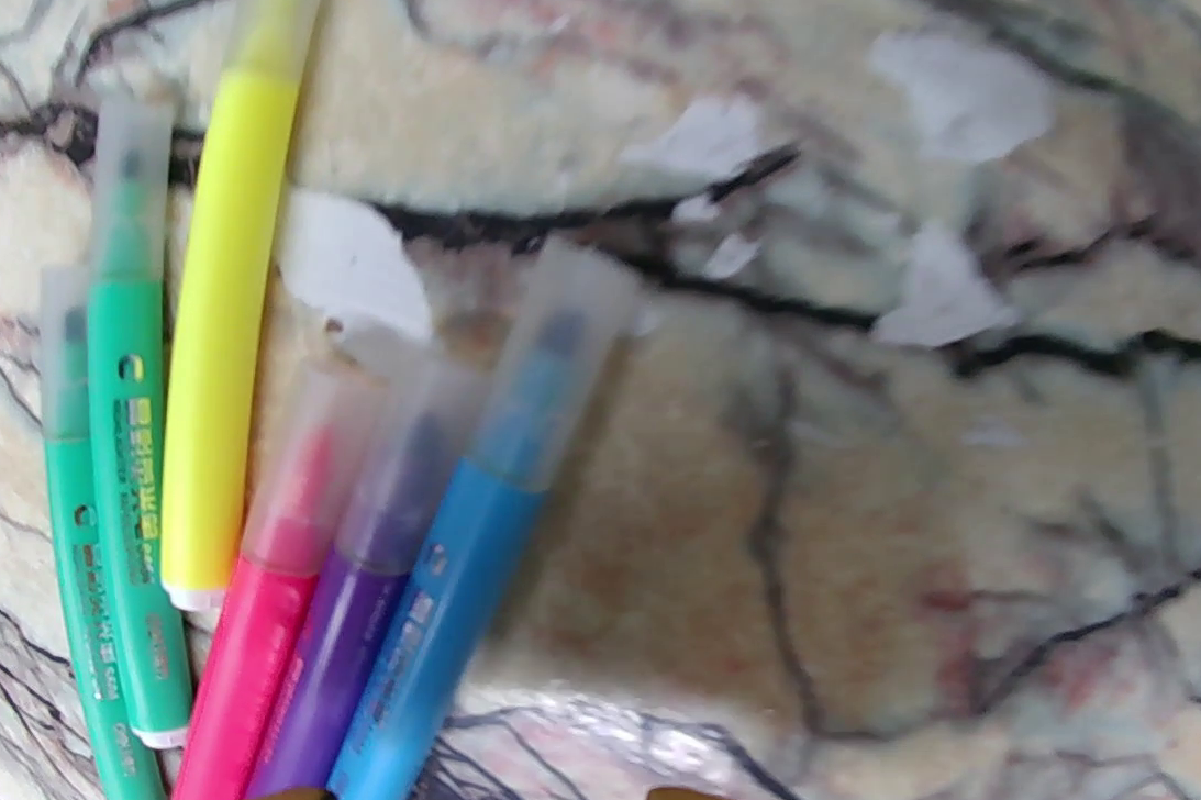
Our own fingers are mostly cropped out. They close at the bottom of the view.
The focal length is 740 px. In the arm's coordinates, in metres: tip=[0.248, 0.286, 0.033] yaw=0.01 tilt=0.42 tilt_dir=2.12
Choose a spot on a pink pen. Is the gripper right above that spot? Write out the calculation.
Pink pen: at (302, 493)
Spot straight below the gripper: (551, 659)
Gap right in the image: about -0.040 m
Gap up in the image: about 0.030 m
Image right, in the arm's axes = (cos(yaw), sin(yaw)) = (cos(0.01), sin(0.01)) = (1.000, 0.010)
Image up, in the arm's axes = (-sin(yaw), cos(yaw)) = (-0.010, 1.000)
Move = gap right * image right + gap up * image up = -0.040 * (1.000, 0.010) + 0.030 * (-0.010, 1.000) = (-0.040, 0.030) m
Target = tip + move = (0.248, 0.286) + (-0.040, 0.030) = (0.208, 0.316) m
Distance to move = sqrt((-0.040)^2 + 0.030^2) = 0.050 m
Lined up (within 0.02 m)? 0.050 >= 0.02, so no
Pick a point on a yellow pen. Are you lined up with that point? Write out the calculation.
Yellow pen: at (258, 91)
Spot straight below the gripper: (551, 659)
Gap right in the image: about -0.049 m
Gap up in the image: about 0.099 m
Image right, in the arm's axes = (cos(yaw), sin(yaw)) = (cos(0.01), sin(0.01)) = (1.000, 0.010)
Image up, in the arm's axes = (-sin(yaw), cos(yaw)) = (-0.010, 1.000)
Move = gap right * image right + gap up * image up = -0.049 * (1.000, 0.010) + 0.099 * (-0.010, 1.000) = (-0.050, 0.099) m
Target = tip + move = (0.248, 0.286) + (-0.050, 0.099) = (0.198, 0.385) m
Distance to move = sqrt((-0.050)^2 + 0.099^2) = 0.111 m
Lined up (within 0.02 m)? 0.111 >= 0.02, so no
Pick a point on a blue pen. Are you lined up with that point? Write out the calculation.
Blue pen: at (580, 298)
Spot straight below the gripper: (551, 659)
Gap right in the image: about 0.005 m
Gap up in the image: about 0.061 m
Image right, in the arm's axes = (cos(yaw), sin(yaw)) = (cos(0.01), sin(0.01)) = (1.000, 0.010)
Image up, in the arm's axes = (-sin(yaw), cos(yaw)) = (-0.010, 1.000)
Move = gap right * image right + gap up * image up = 0.005 * (1.000, 0.010) + 0.061 * (-0.010, 1.000) = (0.004, 0.061) m
Target = tip + move = (0.248, 0.286) + (0.004, 0.061) = (0.252, 0.347) m
Distance to move = sqrt(0.004^2 + 0.061^2) = 0.061 m
Lined up (within 0.02 m)? 0.061 >= 0.02, so no
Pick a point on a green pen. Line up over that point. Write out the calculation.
Green pen: at (136, 134)
Spot straight below the gripper: (551, 659)
Gap right in the image: about -0.079 m
Gap up in the image: about 0.097 m
Image right, in the arm's axes = (cos(yaw), sin(yaw)) = (cos(0.01), sin(0.01)) = (1.000, 0.010)
Image up, in the arm's axes = (-sin(yaw), cos(yaw)) = (-0.010, 1.000)
Move = gap right * image right + gap up * image up = -0.079 * (1.000, 0.010) + 0.097 * (-0.010, 1.000) = (-0.080, 0.096) m
Target = tip + move = (0.248, 0.286) + (-0.080, 0.096) = (0.168, 0.382) m
Distance to move = sqrt((-0.080)^2 + 0.096^2) = 0.125 m
Lined up to begin with (within 0.02 m)? 0.125 >= 0.02, so no
